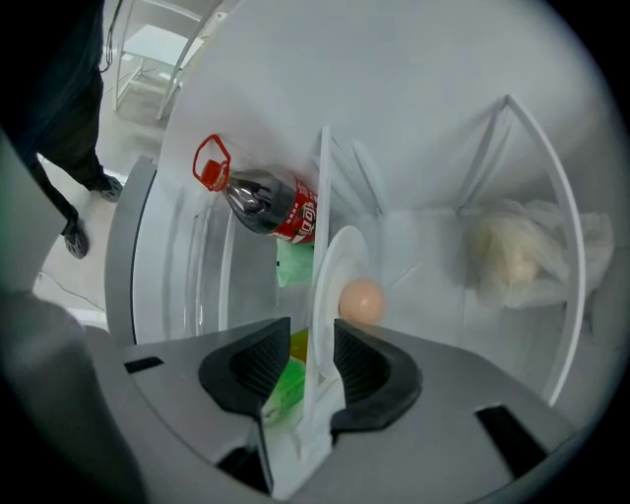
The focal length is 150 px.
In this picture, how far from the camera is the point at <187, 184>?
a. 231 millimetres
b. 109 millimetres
a. 231 millimetres
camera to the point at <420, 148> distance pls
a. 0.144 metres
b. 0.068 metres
a. 0.144 metres
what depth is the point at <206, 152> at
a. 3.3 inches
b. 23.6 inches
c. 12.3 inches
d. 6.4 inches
d. 6.4 inches
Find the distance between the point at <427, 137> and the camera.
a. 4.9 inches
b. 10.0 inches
a. 4.9 inches
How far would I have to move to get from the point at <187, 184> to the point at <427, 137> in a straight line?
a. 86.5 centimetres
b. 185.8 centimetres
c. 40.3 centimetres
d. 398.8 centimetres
c. 40.3 centimetres
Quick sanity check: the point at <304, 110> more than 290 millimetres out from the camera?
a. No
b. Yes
a. No
